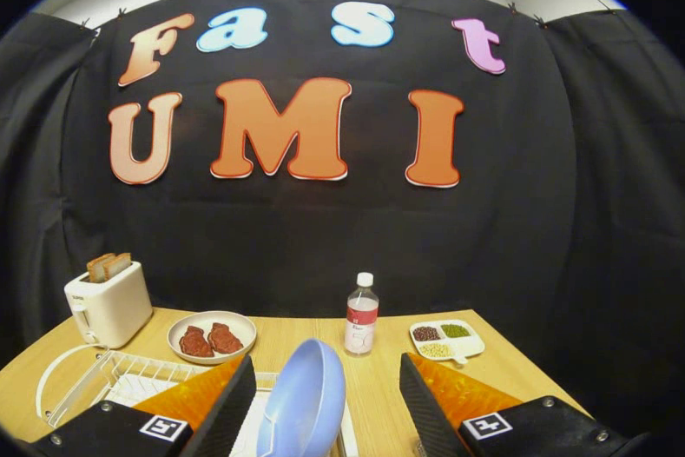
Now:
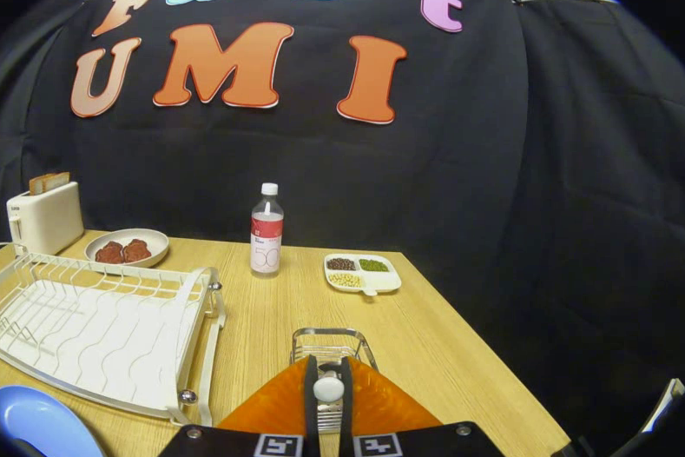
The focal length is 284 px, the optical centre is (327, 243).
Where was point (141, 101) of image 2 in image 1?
[197, 170]
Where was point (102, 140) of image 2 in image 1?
[158, 213]
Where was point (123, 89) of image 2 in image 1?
[172, 155]
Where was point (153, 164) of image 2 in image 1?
[218, 238]
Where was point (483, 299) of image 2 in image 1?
[543, 339]
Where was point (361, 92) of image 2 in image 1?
[427, 155]
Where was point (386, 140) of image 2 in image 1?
[453, 203]
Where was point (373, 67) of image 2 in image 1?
[435, 125]
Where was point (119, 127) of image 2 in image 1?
[175, 199]
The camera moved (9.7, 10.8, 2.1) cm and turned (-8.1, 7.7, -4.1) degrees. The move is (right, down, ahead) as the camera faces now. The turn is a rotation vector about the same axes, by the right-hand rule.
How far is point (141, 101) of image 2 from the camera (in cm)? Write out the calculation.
Same point in image 1: (197, 170)
Lens distortion: too large to triangulate
Estimated depth ≈ 55.3 cm
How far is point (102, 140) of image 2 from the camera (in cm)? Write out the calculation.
Same point in image 1: (158, 213)
Lens distortion: too large to triangulate
Estimated depth ≈ 57.7 cm
